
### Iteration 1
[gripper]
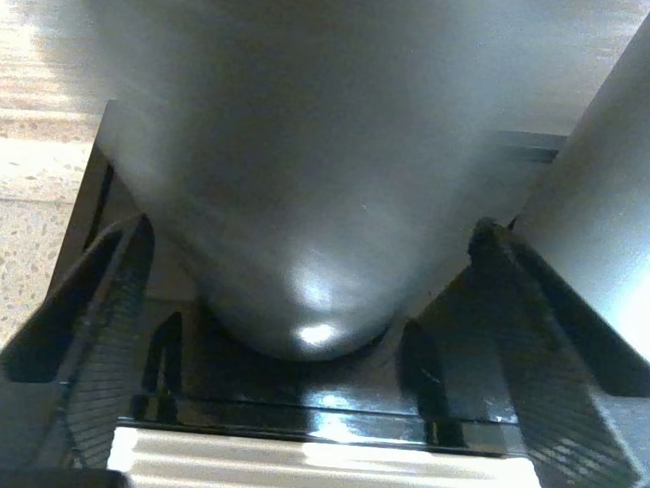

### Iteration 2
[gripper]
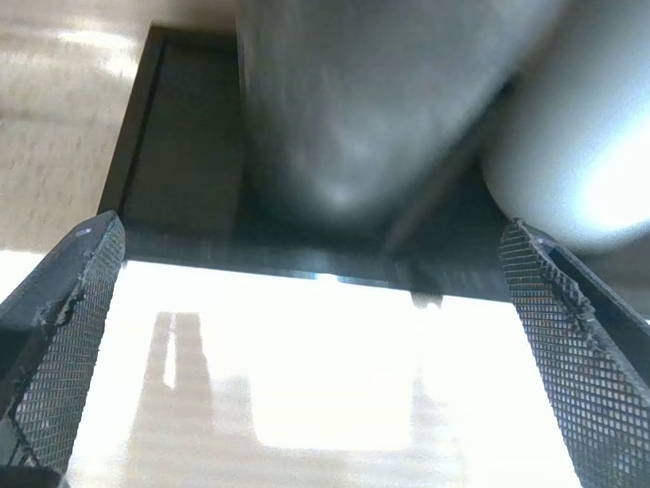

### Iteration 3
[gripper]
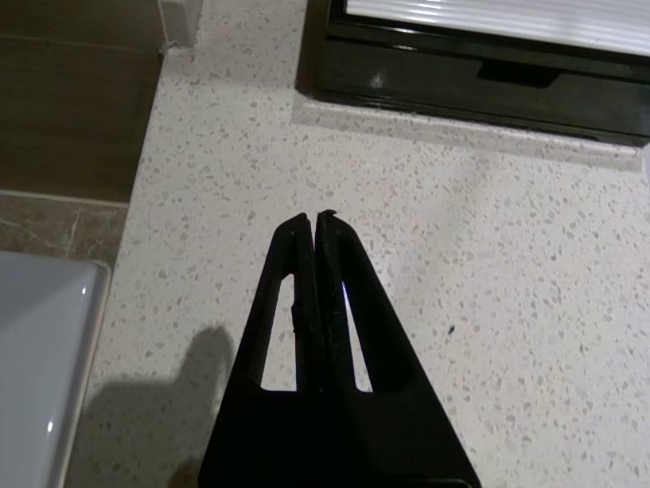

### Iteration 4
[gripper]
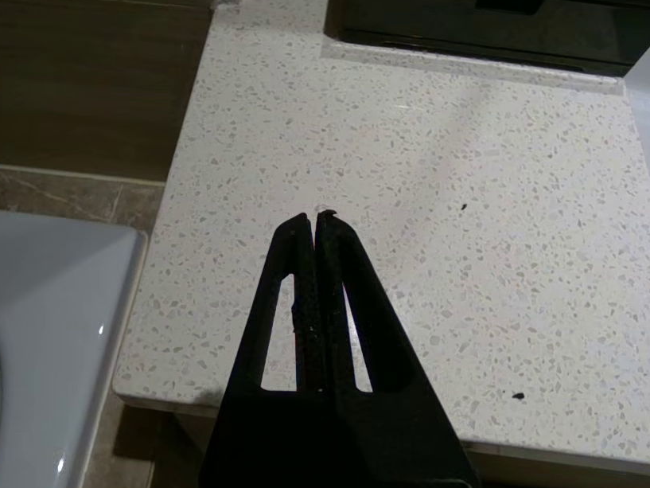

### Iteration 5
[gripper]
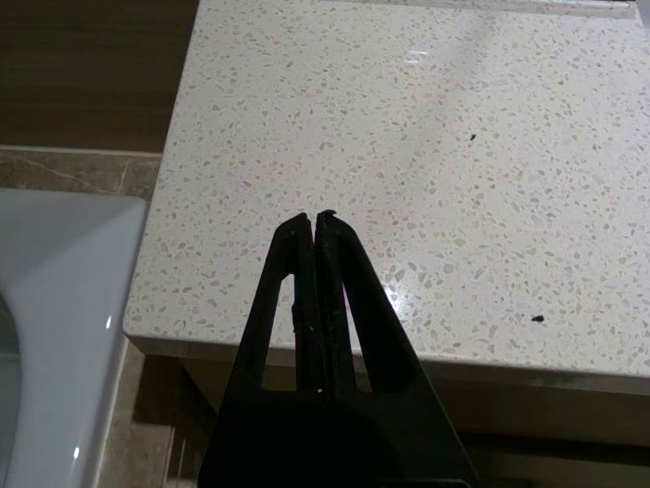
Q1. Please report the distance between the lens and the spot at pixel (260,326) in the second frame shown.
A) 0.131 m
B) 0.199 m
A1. B

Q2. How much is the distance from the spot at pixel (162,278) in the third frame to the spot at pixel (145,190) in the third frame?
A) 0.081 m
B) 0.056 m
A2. B

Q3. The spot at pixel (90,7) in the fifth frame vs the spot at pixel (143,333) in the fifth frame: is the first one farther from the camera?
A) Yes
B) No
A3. A

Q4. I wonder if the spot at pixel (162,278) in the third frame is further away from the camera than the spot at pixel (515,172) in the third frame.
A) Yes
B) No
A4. B

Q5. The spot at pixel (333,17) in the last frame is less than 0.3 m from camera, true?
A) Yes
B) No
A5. B

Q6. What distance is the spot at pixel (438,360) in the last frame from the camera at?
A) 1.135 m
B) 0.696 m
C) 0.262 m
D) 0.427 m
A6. C

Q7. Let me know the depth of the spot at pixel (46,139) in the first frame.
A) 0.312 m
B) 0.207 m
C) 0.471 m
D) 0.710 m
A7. B

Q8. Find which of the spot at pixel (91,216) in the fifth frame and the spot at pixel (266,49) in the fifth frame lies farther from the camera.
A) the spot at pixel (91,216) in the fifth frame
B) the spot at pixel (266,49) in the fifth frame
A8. A

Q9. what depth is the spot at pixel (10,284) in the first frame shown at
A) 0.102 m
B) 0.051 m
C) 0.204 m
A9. C

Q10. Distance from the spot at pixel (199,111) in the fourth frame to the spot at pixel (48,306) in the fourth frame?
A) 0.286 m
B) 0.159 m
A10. A

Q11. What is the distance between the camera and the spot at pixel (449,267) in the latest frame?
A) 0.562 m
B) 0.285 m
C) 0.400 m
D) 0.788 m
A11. B

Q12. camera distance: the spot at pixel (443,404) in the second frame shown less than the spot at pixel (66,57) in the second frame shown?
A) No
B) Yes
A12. B

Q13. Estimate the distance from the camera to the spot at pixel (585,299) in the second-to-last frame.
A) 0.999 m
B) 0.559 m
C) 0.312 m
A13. C

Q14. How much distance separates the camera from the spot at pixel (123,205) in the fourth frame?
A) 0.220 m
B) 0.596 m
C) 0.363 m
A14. B

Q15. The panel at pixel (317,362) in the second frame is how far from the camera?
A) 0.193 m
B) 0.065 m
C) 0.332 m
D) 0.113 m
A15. A

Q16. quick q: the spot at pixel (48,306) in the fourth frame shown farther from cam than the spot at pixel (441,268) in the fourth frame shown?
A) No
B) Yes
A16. B

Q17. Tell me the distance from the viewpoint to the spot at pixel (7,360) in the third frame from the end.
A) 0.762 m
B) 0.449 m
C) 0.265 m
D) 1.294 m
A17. B

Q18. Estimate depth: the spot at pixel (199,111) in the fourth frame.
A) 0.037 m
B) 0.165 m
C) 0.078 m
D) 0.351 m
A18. D

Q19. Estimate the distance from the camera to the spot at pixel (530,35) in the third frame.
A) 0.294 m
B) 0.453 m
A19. A

